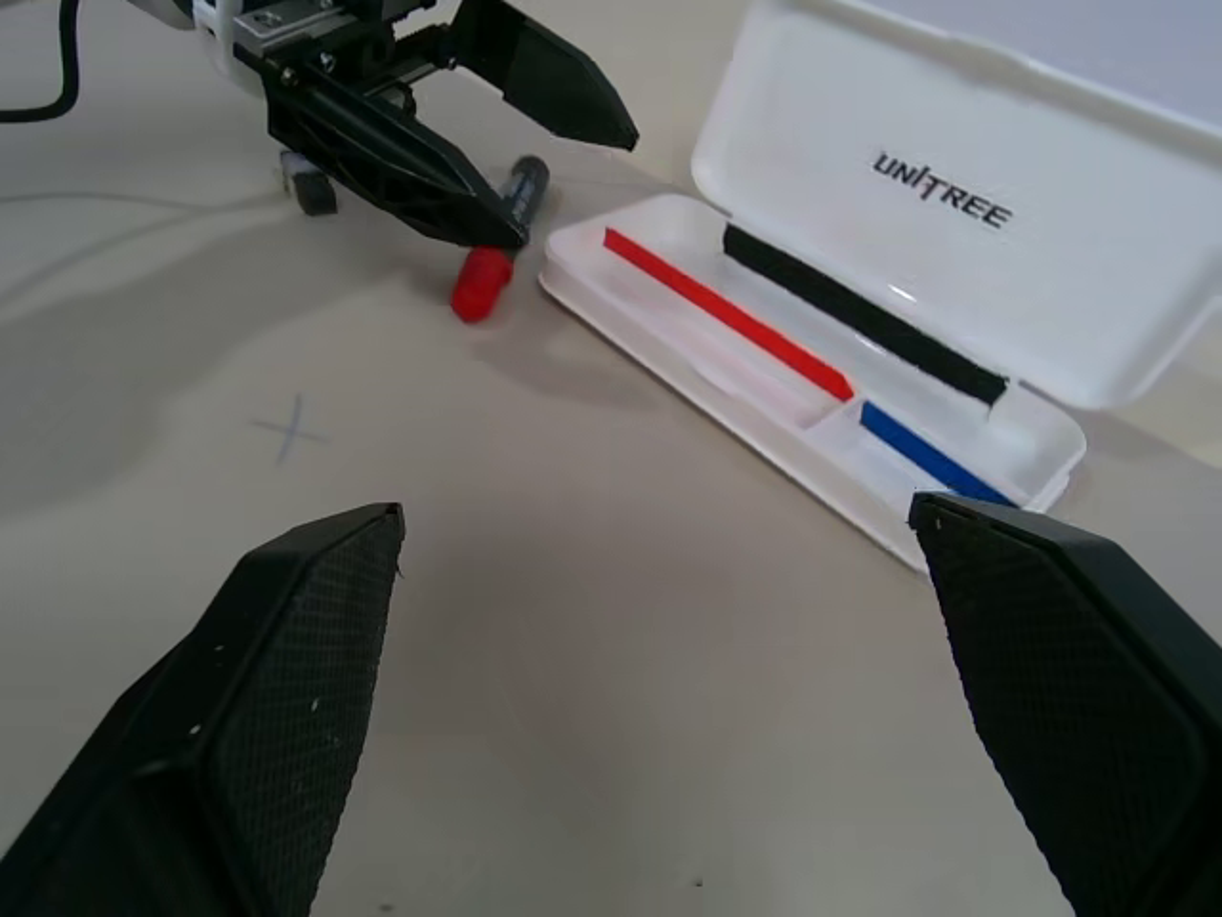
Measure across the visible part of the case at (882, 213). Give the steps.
Real span ≈ 21.7 cm
Edge pixels: (720, 90), (1129, 400)
Span in pixels = √((1129 - 720)² + (400 - 90)²) = 513 px
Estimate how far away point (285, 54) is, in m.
0.21
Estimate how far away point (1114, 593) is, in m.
0.07
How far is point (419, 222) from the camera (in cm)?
23.0
